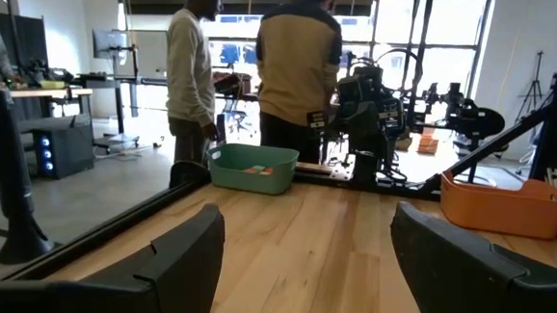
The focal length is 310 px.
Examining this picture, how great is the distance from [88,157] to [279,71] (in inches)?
113.98

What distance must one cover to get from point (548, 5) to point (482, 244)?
15.016 ft

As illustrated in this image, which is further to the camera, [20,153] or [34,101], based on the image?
[34,101]

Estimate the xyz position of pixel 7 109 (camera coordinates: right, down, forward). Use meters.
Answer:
(-1.347, -0.235, 1.538)

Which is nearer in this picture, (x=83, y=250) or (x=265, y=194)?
(x=83, y=250)

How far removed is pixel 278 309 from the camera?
0.340m

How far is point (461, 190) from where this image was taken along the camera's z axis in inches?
22.68

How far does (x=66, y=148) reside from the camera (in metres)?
2.987

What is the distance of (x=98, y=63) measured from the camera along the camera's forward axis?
4154mm

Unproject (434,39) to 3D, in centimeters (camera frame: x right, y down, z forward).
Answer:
(178.9, -134.1, 360.4)

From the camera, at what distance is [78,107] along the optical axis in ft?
10.986

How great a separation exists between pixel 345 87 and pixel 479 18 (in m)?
3.816

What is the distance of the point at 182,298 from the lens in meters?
0.070

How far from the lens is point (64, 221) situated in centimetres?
212.5

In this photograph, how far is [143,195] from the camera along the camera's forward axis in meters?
2.602

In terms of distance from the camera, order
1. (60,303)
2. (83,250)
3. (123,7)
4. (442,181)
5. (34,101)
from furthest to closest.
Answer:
(123,7) → (34,101) → (442,181) → (83,250) → (60,303)

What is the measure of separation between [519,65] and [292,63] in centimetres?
354.2

